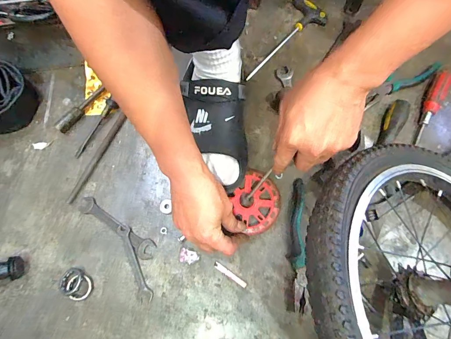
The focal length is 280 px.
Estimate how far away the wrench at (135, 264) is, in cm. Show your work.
Edges: (122, 224), (148, 302)
Actual span parallel to the image plane ≈ 12.5 cm
Span in the image = sqrt((148 - 122)^2 + (302 - 224)^2) = 82 px
Depth = focal length * actual span / span in the image = 280 * 12.5 / 82 = 42.7 cm
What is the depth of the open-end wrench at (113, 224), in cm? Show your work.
Edges: (81, 199), (153, 256)
Actual span parallel to the image plane ≈ 14.5 cm
Span in the image = sqrt((153 - 81)^2 + (256 - 199)^2) = 92 px
Depth = focal length * actual span / span in the image = 280 * 14.5 / 92 = 44.1 cm
